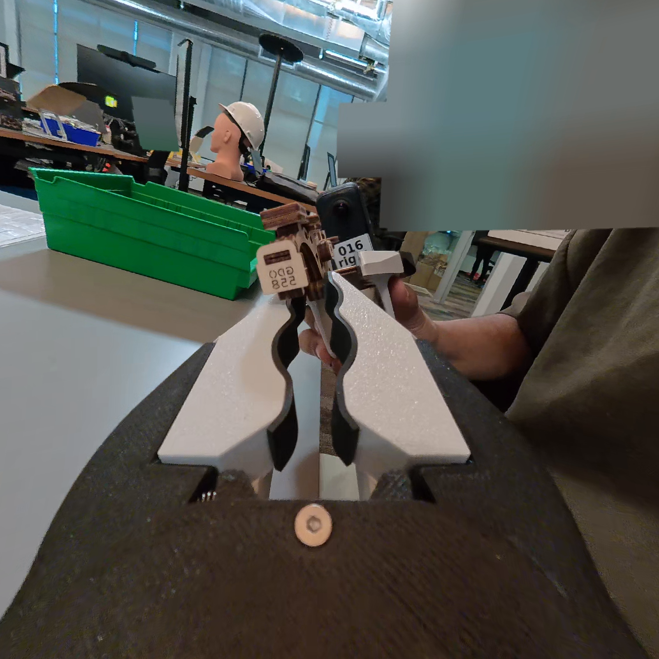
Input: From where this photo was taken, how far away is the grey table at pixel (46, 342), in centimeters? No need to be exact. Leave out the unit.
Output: 26
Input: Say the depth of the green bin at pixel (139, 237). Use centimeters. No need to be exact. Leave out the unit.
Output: 40
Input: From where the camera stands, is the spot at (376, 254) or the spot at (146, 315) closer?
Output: spot at (376, 254)
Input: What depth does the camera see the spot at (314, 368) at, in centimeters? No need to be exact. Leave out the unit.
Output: 35
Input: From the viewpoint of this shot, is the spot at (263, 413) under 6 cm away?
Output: No
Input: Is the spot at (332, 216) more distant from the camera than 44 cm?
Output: No
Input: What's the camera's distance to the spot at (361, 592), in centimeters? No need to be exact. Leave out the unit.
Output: 5
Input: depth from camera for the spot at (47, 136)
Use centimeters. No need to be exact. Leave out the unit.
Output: 190
